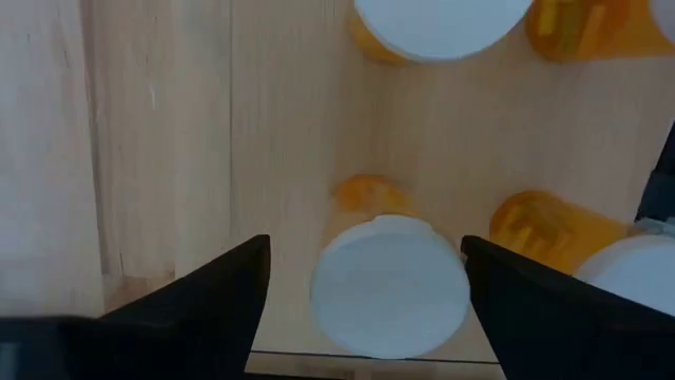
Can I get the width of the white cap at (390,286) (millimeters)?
41mm
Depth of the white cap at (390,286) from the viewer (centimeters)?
9.0cm
